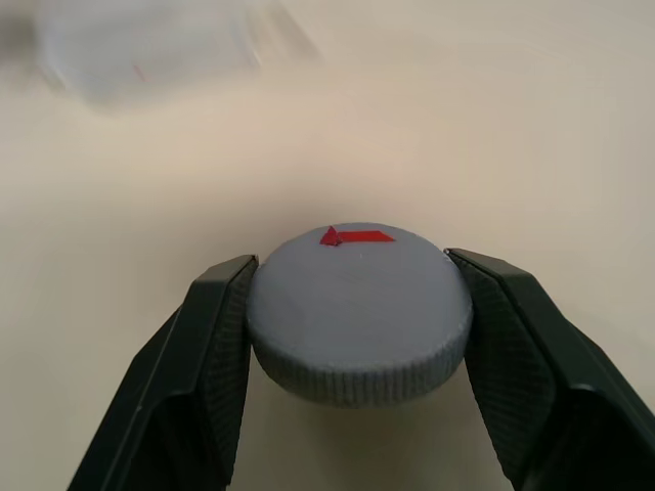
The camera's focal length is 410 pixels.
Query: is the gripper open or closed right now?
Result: it's closed on the sides of a round grey lid.
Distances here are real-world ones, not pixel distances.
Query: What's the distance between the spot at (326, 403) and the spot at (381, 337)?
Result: 1.5cm
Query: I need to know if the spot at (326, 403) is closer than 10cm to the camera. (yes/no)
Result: yes
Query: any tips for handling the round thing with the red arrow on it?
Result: grip it by the ridged sides
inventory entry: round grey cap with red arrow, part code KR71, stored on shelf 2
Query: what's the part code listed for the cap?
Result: the part code is KR71.
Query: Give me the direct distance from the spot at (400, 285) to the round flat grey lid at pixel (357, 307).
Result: 1.1cm
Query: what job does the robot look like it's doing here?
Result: moving or turning a grey lid
